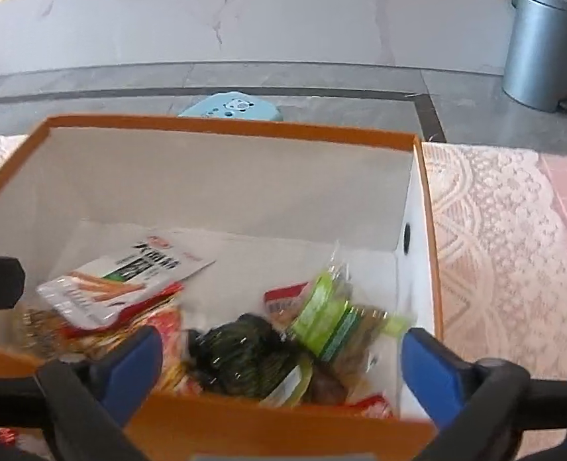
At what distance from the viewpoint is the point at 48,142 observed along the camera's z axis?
367 mm

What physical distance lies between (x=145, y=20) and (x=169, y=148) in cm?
140.8

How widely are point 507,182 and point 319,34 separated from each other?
1.24 metres

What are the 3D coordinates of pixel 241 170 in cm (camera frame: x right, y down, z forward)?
(-3.1, -4.4, 36.7)

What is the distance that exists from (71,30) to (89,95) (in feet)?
0.98

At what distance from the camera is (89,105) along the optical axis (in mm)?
1475

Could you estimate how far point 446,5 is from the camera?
1431 millimetres

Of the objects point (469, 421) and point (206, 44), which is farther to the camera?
point (206, 44)

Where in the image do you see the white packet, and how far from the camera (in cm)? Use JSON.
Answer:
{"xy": [125, 274], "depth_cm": 35.4}

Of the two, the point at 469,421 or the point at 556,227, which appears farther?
the point at 556,227

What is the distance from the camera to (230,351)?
31.1cm

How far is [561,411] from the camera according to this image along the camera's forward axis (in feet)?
0.27

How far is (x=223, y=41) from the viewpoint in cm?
159.5

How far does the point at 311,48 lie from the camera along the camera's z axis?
1.59 meters

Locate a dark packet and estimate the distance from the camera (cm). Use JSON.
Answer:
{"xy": [244, 355], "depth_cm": 30.9}

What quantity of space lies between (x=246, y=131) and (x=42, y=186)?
0.569 ft

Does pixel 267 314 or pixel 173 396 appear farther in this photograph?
pixel 267 314

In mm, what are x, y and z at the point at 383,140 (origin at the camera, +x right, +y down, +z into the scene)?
(69, -61, 333)

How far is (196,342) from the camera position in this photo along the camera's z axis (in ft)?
1.03
